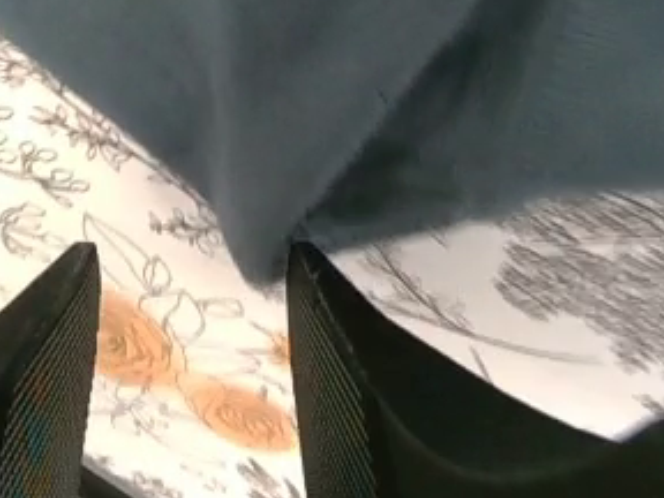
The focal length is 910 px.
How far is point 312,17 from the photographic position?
0.408 ft

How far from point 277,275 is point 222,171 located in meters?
0.02

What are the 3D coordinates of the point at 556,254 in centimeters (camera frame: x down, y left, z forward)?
(0.1, -3.7, 16.1)

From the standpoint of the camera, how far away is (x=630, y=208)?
14.9cm

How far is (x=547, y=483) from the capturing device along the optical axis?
1.82 inches

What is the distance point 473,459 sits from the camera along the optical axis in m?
0.07

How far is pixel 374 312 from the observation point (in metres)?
0.11

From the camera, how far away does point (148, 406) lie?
24.0 cm

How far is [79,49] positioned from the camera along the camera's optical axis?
0.469 ft

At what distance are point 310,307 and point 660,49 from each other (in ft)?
0.18

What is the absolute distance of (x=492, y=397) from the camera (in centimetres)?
9.0

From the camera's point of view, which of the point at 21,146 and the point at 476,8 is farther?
the point at 21,146

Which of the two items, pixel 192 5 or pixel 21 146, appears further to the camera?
pixel 21 146

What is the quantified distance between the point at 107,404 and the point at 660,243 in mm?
153

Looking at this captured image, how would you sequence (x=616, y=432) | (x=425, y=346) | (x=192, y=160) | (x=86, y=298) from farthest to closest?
(x=616, y=432)
(x=192, y=160)
(x=86, y=298)
(x=425, y=346)

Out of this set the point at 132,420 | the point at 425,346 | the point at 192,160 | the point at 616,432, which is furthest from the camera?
the point at 132,420

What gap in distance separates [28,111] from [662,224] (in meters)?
0.11

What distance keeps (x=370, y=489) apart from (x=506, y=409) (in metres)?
0.02

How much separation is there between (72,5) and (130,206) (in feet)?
0.17

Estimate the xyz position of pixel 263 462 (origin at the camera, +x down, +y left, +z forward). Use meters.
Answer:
(0.056, 0.019, 0.245)

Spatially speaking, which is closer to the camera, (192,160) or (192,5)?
(192,5)

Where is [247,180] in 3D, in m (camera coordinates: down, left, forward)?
(-0.011, 0.014, 0.146)

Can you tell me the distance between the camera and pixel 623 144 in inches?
5.24
